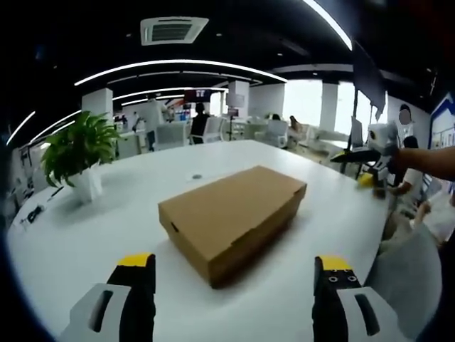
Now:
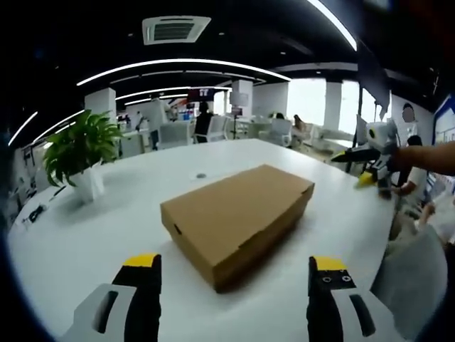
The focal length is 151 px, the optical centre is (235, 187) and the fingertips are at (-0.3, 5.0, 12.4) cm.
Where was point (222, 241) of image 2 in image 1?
[216, 239]
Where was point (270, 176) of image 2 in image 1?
[264, 177]
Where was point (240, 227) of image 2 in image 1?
[234, 225]
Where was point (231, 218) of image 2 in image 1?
[225, 217]
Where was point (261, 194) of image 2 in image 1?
[255, 194]
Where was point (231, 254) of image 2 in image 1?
[224, 250]
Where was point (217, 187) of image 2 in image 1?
[213, 187]
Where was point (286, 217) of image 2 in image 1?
[279, 216]
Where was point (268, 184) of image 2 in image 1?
[262, 185]
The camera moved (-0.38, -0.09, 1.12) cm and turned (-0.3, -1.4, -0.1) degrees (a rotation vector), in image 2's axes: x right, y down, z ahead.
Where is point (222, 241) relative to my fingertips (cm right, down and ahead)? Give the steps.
Same point in image 1: (216, 239)
Lens distortion: small
Without the rotation = (216, 239) rotated by (0.3, 1.4, 0.1) degrees = (220, 238)
Disparity in y = 238 - 241 = -3 px, too small to triangulate
Depth ≈ 17.7 cm
Right of the camera ≈ -1.6 cm
Down from the camera ≈ 6.5 cm
Offset = (right, down, depth) - fingertips = (-1.6, 6.5, 17.7) - (-0.3, 5.0, 12.4) = (-1.3, 1.5, 5.3) cm
Between the fingers? no
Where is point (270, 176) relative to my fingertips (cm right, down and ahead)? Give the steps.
Same point in image 1: (264, 177)
Lens distortion: small
Without the rotation = (264, 177) rotated by (0.3, 1.4, 0.1) degrees = (268, 176)
Disparity in x = 268 - 270 = -2 px, too small to triangulate
Depth ≈ 34.8 cm
Right of the camera ≈ 8.2 cm
Down from the camera ≈ -2.7 cm
Offset = (right, down, depth) - fingertips = (8.2, -2.7, 34.8) - (-0.3, 5.0, 12.4) = (8.5, -7.7, 22.4) cm
Between the fingers? no
